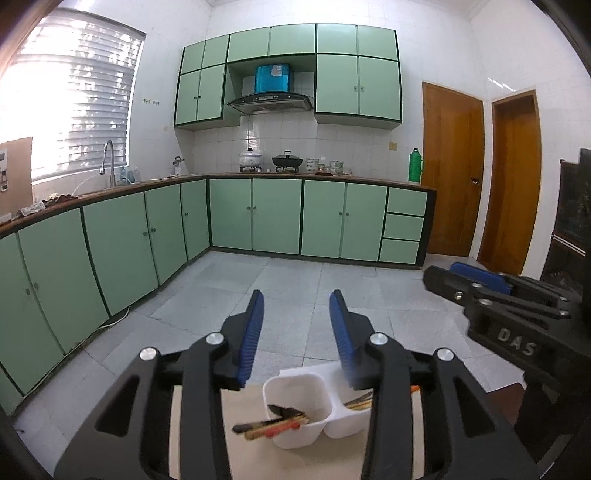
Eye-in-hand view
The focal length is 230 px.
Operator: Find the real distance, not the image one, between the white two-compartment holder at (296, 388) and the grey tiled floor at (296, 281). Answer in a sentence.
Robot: A straight line from the white two-compartment holder at (296, 388) to the grey tiled floor at (296, 281) would be 1.53 meters long.
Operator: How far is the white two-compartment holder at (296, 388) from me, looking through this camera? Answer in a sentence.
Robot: In camera coordinates, the white two-compartment holder at (296, 388) has a depth of 0.23 meters.
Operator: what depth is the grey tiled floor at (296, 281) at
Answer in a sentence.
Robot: From the viewpoint of this photo, the grey tiled floor at (296, 281) is 1.76 meters away.
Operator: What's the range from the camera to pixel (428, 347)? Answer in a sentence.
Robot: The estimated depth of pixel (428, 347) from the camera is 1.02 meters.
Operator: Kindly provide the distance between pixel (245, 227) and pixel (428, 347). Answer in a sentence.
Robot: The estimated distance from pixel (428, 347) to pixel (245, 227) is 1.82 meters.
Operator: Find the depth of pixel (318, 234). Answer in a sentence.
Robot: Seen from the camera, pixel (318, 234) lies at a depth of 2.03 meters.
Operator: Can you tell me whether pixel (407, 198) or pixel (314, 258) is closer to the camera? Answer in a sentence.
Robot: Between pixel (407, 198) and pixel (314, 258), the one closer to the camera is pixel (407, 198).
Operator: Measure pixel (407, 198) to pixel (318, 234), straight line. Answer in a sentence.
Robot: A straight line from pixel (407, 198) to pixel (318, 234) would be 0.86 meters long.
